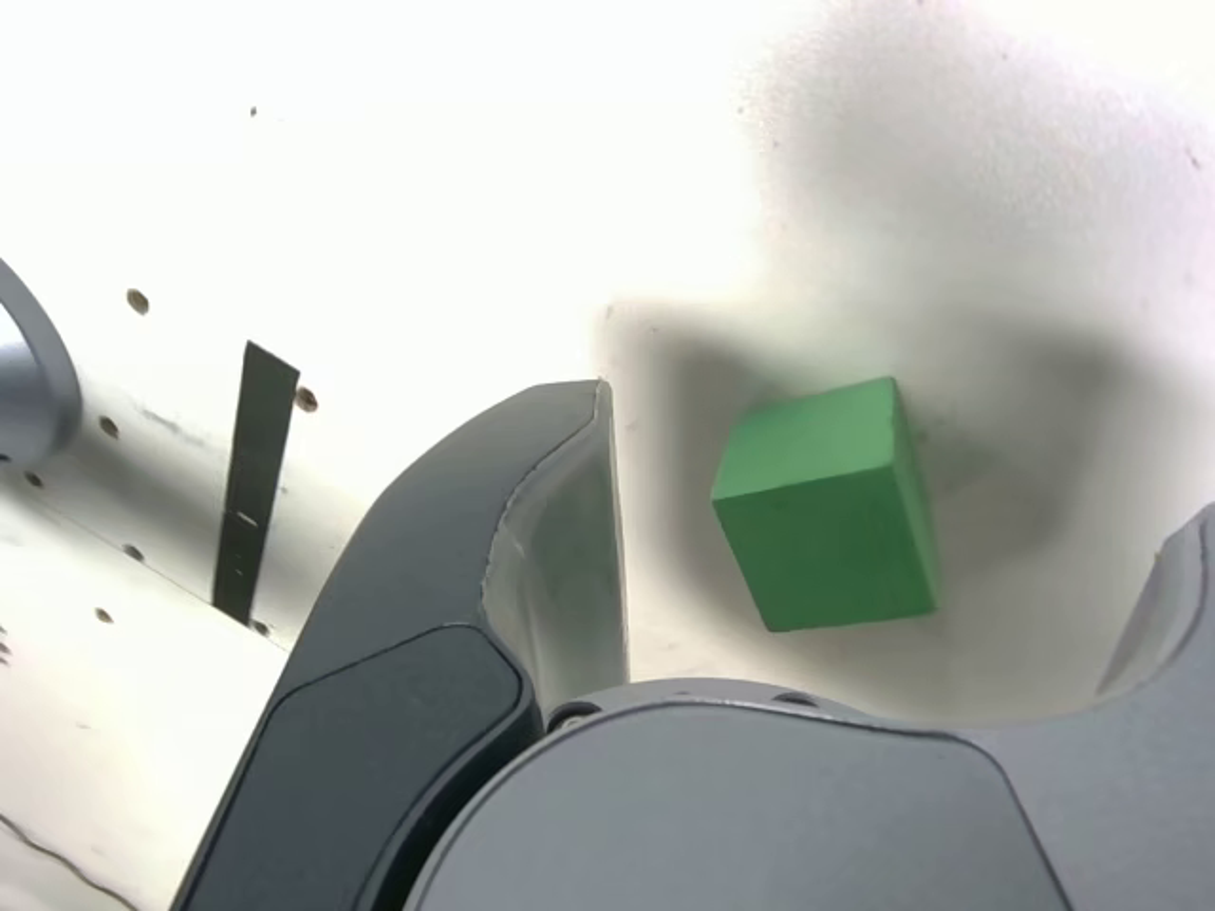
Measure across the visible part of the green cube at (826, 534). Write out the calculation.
Actual size ≈ 5.5 cm
Edges: (795, 399), (848, 625)
Size in pixels = √((848 - 795)² + (625 - 399)²) = 232 px
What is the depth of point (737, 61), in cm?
15.2
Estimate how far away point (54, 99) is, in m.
0.208
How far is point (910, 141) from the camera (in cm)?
15.0
